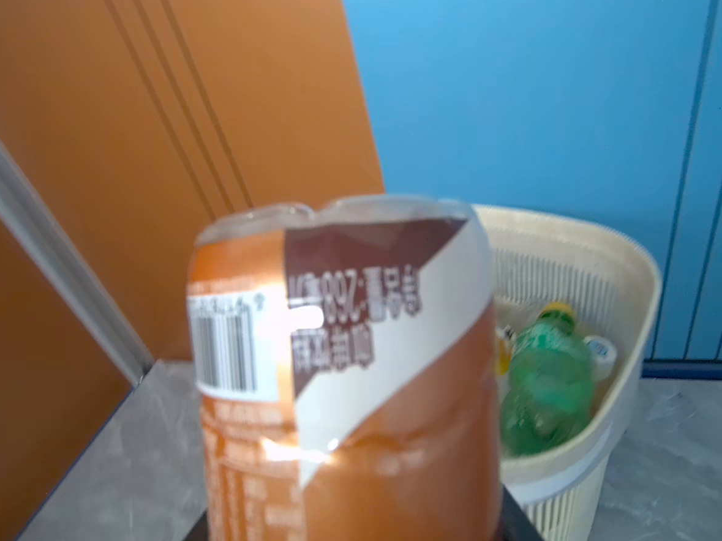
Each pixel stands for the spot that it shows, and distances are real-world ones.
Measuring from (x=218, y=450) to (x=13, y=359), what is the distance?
83.8 centimetres

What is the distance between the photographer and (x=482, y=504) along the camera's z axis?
0.066m

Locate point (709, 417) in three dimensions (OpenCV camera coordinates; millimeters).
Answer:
(427, 168, 501)

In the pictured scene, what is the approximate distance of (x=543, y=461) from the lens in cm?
21.5

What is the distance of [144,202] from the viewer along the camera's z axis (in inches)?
25.44

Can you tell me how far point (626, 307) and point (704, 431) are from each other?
0.947 ft

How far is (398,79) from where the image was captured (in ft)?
1.459

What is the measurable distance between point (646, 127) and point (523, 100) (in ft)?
0.405

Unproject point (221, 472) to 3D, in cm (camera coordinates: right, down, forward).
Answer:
(-2.1, 2.9, 6.3)

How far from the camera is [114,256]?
0.737 m

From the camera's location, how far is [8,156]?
0.660m

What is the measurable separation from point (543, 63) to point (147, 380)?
0.843m

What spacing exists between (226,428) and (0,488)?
86.1cm

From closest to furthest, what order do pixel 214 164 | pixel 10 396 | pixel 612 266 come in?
pixel 612 266 → pixel 214 164 → pixel 10 396

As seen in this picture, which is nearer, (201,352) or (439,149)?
(201,352)

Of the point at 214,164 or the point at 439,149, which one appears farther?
the point at 214,164

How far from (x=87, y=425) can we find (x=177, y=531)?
13.91 inches

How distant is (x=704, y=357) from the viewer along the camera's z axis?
54.2cm

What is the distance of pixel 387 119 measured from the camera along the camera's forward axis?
472mm

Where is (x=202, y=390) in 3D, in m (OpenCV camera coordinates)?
(-0.025, 0.017, 0.065)

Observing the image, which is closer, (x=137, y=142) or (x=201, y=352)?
(x=201, y=352)

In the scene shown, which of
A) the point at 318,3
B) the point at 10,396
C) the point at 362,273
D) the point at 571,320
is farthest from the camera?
the point at 10,396

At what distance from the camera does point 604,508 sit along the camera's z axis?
45.7 centimetres
